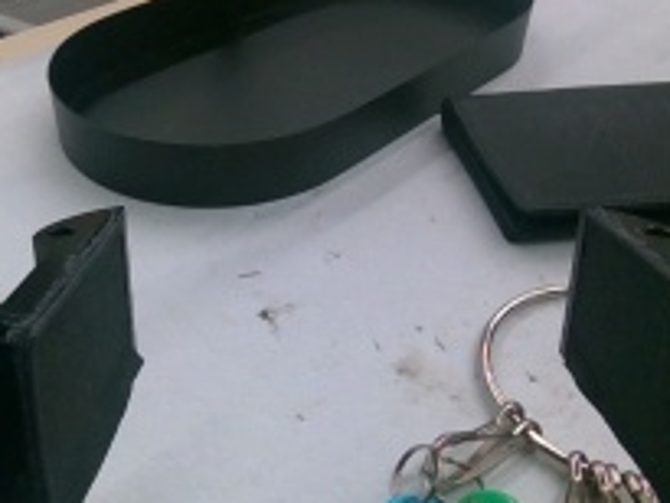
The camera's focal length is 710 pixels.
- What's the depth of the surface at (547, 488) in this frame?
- 196 mm
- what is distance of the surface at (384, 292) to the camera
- 256 mm
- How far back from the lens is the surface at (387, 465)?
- 201 mm
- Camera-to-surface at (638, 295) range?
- 93 mm
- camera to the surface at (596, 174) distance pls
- 291 mm
